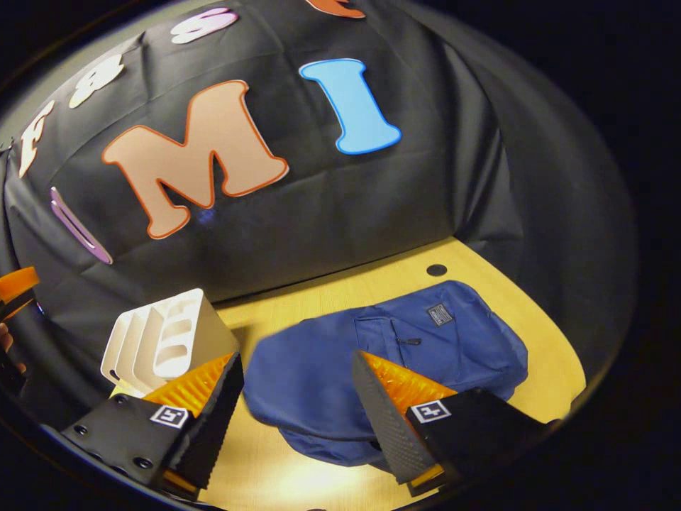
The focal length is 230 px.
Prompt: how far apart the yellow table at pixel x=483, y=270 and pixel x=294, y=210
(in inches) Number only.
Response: 17.9

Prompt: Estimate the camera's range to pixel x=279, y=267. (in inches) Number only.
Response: 19.2

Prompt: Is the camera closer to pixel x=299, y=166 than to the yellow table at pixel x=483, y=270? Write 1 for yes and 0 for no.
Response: 1

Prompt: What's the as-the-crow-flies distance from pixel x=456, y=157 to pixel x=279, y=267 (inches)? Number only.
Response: 20.2

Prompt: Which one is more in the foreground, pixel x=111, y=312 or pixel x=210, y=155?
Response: pixel x=210, y=155

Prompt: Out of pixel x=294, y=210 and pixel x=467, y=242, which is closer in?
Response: pixel x=294, y=210

